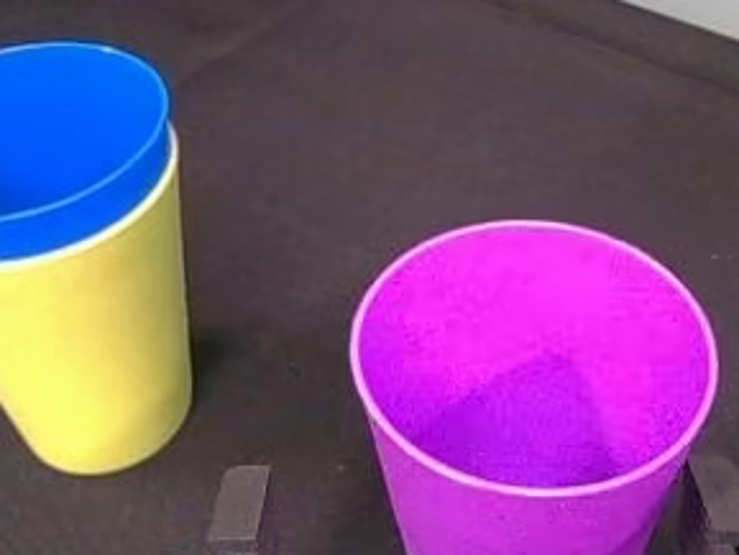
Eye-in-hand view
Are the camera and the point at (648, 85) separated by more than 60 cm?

nope

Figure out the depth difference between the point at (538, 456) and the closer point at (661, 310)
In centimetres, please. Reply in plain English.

Roughly 4.6 cm.

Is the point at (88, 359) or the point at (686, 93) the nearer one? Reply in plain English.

Looks like the point at (88, 359).

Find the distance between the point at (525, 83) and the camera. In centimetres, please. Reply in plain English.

I'd estimate 37.2 cm.

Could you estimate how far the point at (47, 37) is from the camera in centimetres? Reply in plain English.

Around 41.3 cm.

